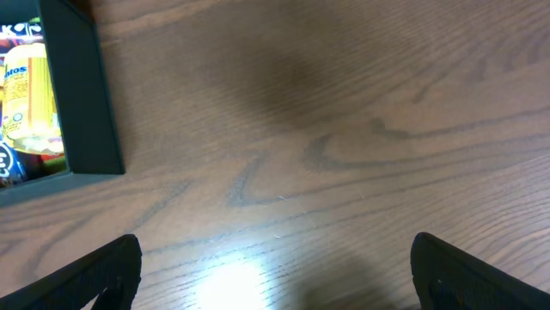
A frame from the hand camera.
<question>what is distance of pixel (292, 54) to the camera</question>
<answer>~12.4 inches</answer>
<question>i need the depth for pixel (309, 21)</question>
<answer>~12.5 inches</answer>
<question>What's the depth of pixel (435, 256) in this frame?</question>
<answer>~3.1 inches</answer>
